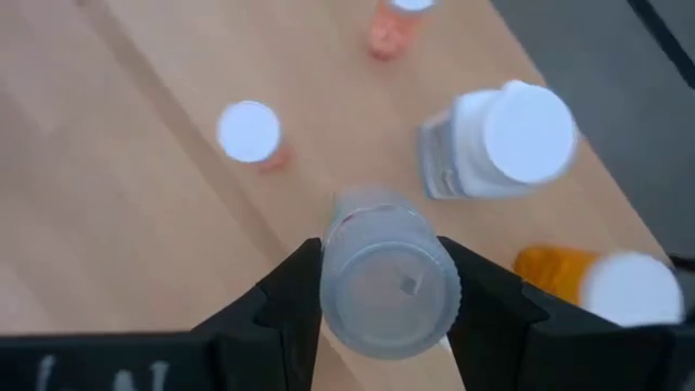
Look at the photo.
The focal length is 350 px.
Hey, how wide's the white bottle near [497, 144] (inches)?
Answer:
1.9 inches
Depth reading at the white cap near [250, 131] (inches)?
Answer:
5.8 inches
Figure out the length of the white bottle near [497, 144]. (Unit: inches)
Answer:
3.2 inches
